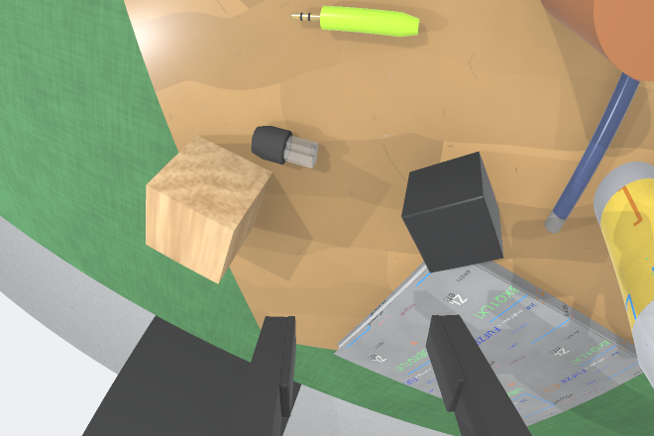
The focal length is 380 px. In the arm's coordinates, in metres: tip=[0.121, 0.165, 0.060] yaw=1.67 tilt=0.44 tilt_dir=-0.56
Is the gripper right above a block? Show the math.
Block: pixel (453, 214)
Going straight down, the gripper lands at: (403, 164)
Gap right in the image ≈ 0.026 m
Gap up in the image ≈ 0.004 m
Image right, in the arm's axes = (cos(yaw), sin(yaw)) = (cos(1.67), sin(1.67)) = (-0.099, 0.995)
Image up, in the arm's axes = (-sin(yaw), cos(yaw)) = (-0.995, -0.099)
Move = gap right * image right + gap up * image up = 0.026 * (-0.099, 0.995) + 0.004 * (-0.995, -0.099) = (-0.007, 0.025) m
New position = tip + move = (0.121, 0.165) + (-0.007, 0.025) = (0.114, 0.190) m
Length of the move = sqrt((-0.007)^2 + 0.025^2) = 0.026 m
Lined up (within 0.02 m)? 0.026 >= 0.02, so no
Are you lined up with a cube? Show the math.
Cube: pixel (204, 206)
Going straight down, the gripper lands at: (403, 164)
Gap right in the image ≈ -0.088 m
Gap up in the image ≈ -0.012 m
Image right, in the arm's axes = (cos(yaw), sin(yaw)) = (cos(1.67), sin(1.67)) = (-0.099, 0.995)
Image up, in the arm's axes = (-sin(yaw), cos(yaw)) = (-0.995, -0.099)
Move = gap right * image right + gap up * image up = -0.088 * (-0.099, 0.995) + (-0.012) * (-0.995, -0.099) = (0.021, -0.086) m
New position = tip + move = (0.121, 0.165) + (0.021, -0.086) = (0.142, 0.079) m
Length of the move = sqrt(0.021^2 + (-0.086)^2) = 0.089 m
Lined up (within 0.02 m)? 0.089 >= 0.02, so no
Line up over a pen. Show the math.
Pen: pixel (594, 152)
Going straight down, the gripper lands at: (403, 164)
Gap right in the image ≈ 0.088 m
Gap up in the image ≈ 0.033 m
Image right, in the arm's axes = (cos(yaw), sin(yaw)) = (cos(1.67), sin(1.67)) = (-0.099, 0.995)
Image up, in the arm's axes = (-sin(yaw), cos(yaw)) = (-0.995, -0.099)
Move = gap right * image right + gap up * image up = 0.088 * (-0.099, 0.995) + 0.033 * (-0.995, -0.099) = (-0.042, 0.084) m
New position = tip + move = (0.121, 0.165) + (-0.042, 0.084) = (0.079, 0.249) m
Length of the move = sqrt((-0.042)^2 + 0.084^2) = 0.094 m
Lined up before the move (within 0.02 m)? 0.094 >= 0.02, so no
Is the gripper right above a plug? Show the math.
Plug: pixel (283, 147)
Going straight down, the gripper lands at: (403, 164)
Gap right in the image ≈ -0.057 m
Gap up in the image ≈ 0.007 m
Image right, in the arm's axes = (cos(yaw), sin(yaw)) = (cos(1.67), sin(1.67)) = (-0.099, 0.995)
Image up, in the arm's axes = (-sin(yaw), cos(yaw)) = (-0.995, -0.099)
Move = gap right * image right + gap up * image up = -0.057 * (-0.099, 0.995) + 0.007 * (-0.995, -0.099) = (-0.001, -0.057) m
New position = tip + move = (0.121, 0.165) + (-0.001, -0.057) = (0.120, 0.108) m
Length of the move = sqrt((-0.001)^2 + (-0.057)^2) = 0.057 m
Lined up (within 0.02 m)? 0.057 >= 0.02, so no
